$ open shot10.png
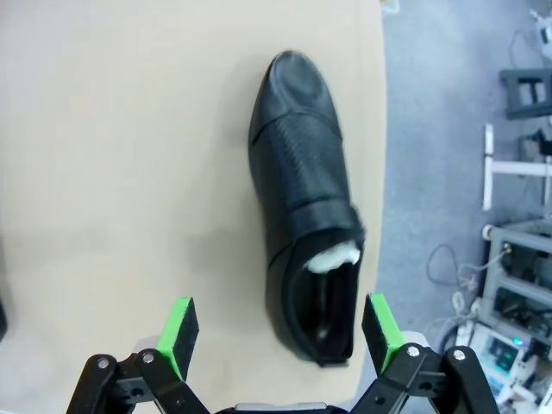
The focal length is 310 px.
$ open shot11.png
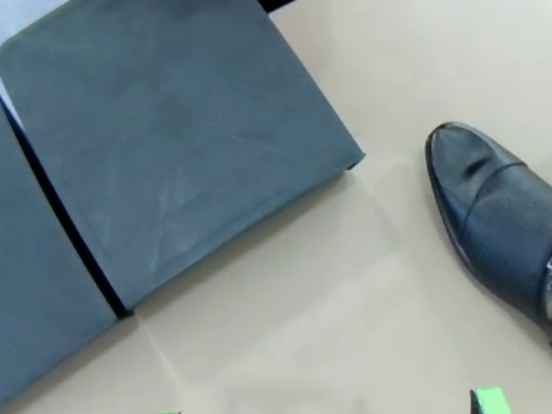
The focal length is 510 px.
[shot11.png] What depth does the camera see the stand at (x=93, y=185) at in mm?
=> 370 millimetres
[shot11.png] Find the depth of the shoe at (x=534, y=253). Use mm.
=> 347 millimetres
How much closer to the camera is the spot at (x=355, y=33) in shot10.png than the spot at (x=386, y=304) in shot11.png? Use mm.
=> 114 millimetres
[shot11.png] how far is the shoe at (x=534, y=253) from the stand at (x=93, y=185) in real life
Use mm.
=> 331 millimetres
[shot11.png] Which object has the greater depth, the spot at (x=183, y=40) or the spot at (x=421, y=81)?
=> the spot at (x=421, y=81)
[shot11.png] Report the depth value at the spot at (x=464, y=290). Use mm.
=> 408 millimetres
